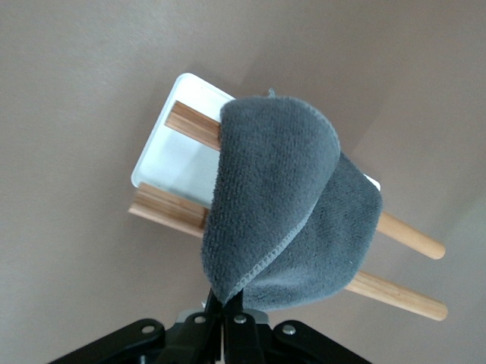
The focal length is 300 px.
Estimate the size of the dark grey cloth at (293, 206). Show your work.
Actual size ≈ 11.1 cm
Edge pixels: (280, 307), (308, 105)
Size in pixels = √((308 - 280)² + (307 - 105)²) = 204 px
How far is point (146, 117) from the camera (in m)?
0.245
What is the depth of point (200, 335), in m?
0.106
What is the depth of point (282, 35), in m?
0.254
